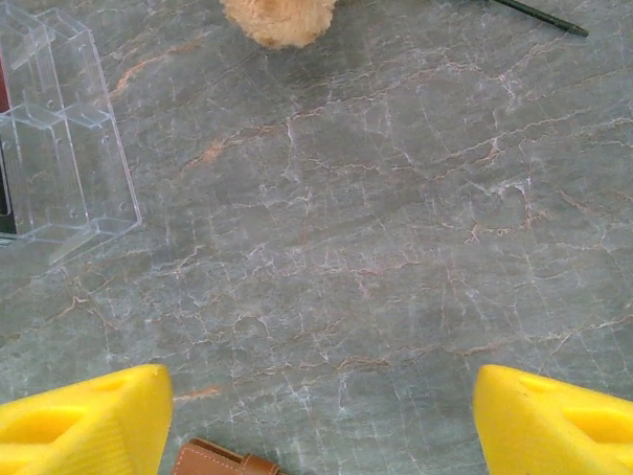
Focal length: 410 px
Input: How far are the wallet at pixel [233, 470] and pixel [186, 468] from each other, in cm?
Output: 3.1 cm or so.
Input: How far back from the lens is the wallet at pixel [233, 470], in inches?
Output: Around 9.5 in.
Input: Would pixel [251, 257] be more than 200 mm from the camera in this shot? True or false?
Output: true
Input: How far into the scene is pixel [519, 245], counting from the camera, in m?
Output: Approximately 0.239 m.
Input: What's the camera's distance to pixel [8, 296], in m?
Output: The depth is 0.326 m.
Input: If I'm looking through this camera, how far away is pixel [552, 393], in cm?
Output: I'd estimate 7.5 cm.
